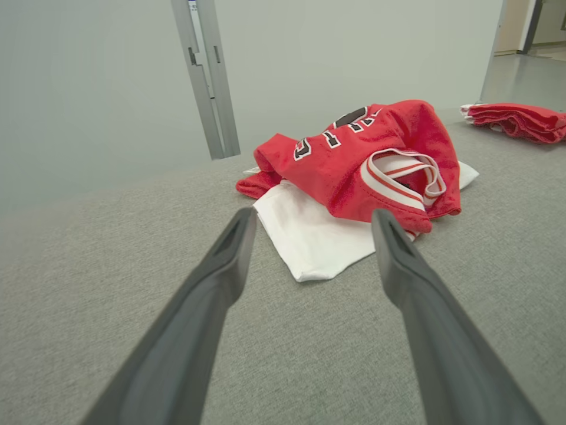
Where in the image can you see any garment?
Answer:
[352, 171]
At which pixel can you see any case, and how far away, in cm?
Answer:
No case in view, so I can't say.
